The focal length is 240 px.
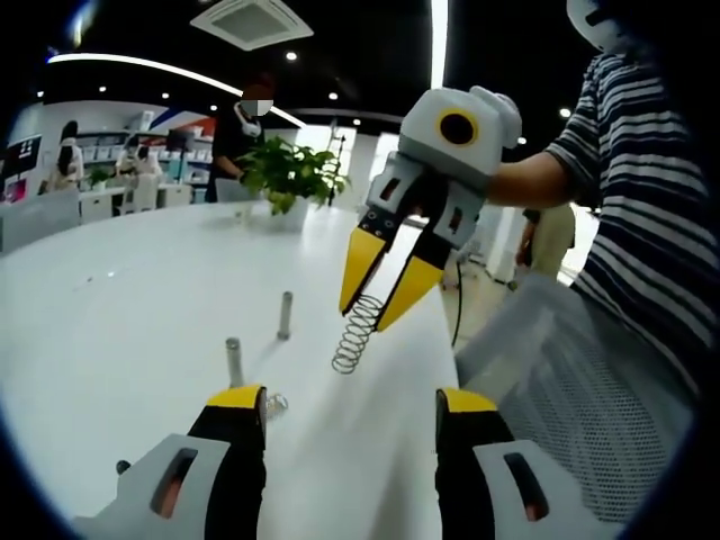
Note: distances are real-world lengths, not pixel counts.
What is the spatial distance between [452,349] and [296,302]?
248 mm

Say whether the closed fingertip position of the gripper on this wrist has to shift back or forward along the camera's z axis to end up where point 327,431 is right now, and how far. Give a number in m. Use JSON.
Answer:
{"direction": "forward", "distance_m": 0.051}

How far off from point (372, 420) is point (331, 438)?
0.04 metres

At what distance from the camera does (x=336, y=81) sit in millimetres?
2795

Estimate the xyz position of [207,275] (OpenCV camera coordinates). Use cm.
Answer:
(-26.6, -1.0, 36.9)

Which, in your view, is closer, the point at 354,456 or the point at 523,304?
the point at 354,456

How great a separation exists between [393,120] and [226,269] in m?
4.29

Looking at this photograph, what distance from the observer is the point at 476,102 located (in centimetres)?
10.8

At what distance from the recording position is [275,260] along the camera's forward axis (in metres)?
0.51

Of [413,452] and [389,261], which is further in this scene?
[389,261]

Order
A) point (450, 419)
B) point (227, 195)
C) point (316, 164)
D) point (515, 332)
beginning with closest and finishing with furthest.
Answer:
point (450, 419) → point (515, 332) → point (316, 164) → point (227, 195)

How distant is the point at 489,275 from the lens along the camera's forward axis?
4086 mm

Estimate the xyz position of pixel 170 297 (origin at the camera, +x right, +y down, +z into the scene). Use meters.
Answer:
(-0.274, 0.025, 0.273)

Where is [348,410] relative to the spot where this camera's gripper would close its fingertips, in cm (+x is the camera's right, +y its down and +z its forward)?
(-1.0, 5.9, 7.8)

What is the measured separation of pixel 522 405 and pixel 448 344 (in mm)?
154

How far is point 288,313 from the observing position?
0.26 meters

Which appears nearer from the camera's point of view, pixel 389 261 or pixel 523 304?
pixel 523 304

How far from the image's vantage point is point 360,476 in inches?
5.18

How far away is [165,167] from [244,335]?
4.22 meters

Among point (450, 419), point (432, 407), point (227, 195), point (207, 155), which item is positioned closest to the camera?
point (450, 419)

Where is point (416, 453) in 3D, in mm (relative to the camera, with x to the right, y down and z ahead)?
(51, 146, 156)

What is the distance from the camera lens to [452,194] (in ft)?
0.51

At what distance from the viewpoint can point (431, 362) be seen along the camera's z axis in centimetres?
28.3

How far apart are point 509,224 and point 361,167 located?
298.8 centimetres

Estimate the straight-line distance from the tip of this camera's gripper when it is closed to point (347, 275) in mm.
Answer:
63

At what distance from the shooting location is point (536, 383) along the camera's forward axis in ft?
0.64

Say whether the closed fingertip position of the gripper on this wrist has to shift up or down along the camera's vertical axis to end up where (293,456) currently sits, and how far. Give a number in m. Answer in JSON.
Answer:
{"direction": "down", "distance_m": 0.072}
